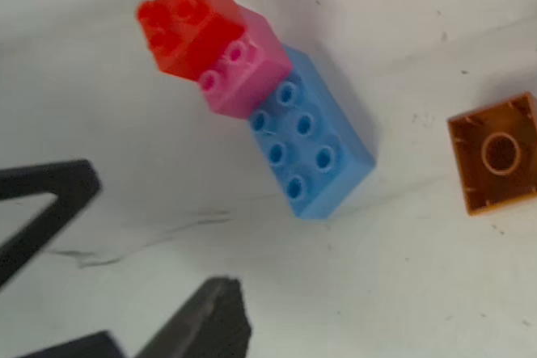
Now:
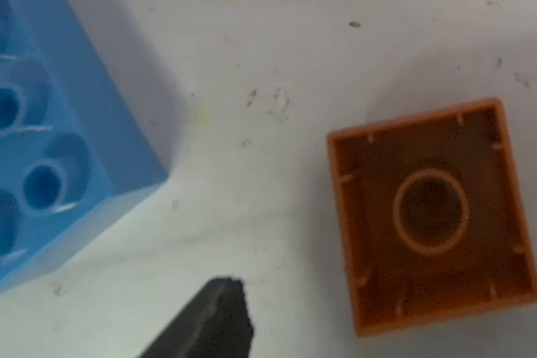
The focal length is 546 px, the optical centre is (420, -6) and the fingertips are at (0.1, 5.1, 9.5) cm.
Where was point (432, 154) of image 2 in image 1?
[500, 126]
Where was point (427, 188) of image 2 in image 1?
[498, 142]
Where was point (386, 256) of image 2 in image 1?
[481, 177]
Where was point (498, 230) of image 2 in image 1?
[534, 159]
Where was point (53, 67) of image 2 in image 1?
[321, 106]
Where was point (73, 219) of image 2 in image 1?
[336, 174]
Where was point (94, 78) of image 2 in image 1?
[338, 113]
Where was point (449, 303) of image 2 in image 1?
[513, 196]
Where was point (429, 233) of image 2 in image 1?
[501, 164]
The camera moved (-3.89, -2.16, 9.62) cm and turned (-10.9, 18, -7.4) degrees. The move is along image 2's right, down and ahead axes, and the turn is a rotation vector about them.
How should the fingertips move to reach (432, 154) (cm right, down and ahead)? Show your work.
In image 1: (500, 126)
Lens distortion: small
With the camera's turn undone = (500, 126) rotated by (10.9, -18, 7.4) degrees = (316, 18)
Disparity in y = 18 − 154 = -136 px
Pixels from centre = 18 − (-6) = 24 px
Depth = (focal length × move down − pixels from centre × move ahead) ÷ disparity = (546 × (-2.16) − 24 × 9.62) ÷ (-136) = (-1179.36 − 230.88) ÷ (-136) = -1410.24 ÷ (-136) = 10.4 cm
Right of the camera ≈ 0.2 cm
Down from the camera ≈ 2.8 cm
Offset = (right, down, depth) − fingertips = (0.2, 2.8, 10.4) − (0.1, 5.1, 9.5) = (0.1, -2.3, 0.9) cm
If I closed now, would that point be between the fingertips? no
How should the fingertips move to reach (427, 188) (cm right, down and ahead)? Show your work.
In image 1: (498, 142)
Lens distortion: small
With the camera's turn undone = (498, 142) rotated by (10.9, -18, 7.4) degrees = (312, 33)
Disparity in y = 33 − 188 = -155 px
Pixels from centre = 33 − (-6) = 39 px
Depth = (focal length × move down − pixels from centre × move ahead) ÷ disparity = (546 × (-2.16) − 39 × 9.62) ÷ (-155) = (-1179.36 − 375.18) ÷ (-155) = -1554.54 ÷ (-155) = 10.0 cm
Right of the camera ≈ 0.1 cm
Down from the camera ≈ 3.3 cm
Offset = (right, down, depth) − fingertips = (0.1, 3.3, 10.0) − (0.1, 5.1, 9.5) = (0.0, -1.8, 0.5) cm
If I closed now, would that point be between the fingertips? maybe
